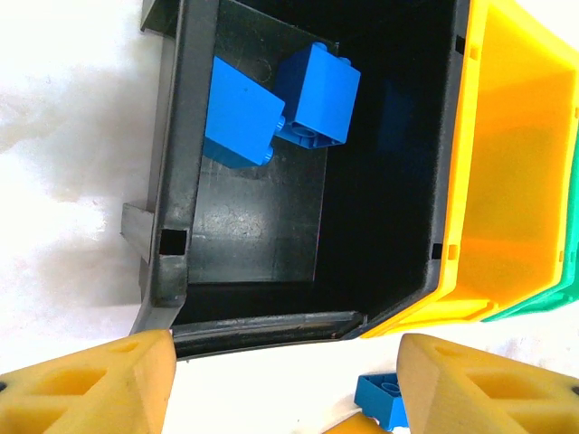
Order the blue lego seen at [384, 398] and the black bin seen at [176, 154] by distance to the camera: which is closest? The black bin
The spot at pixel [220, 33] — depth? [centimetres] 17.4 cm
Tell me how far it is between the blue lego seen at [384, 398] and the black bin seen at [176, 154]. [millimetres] 208 mm
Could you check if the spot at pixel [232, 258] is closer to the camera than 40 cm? Yes
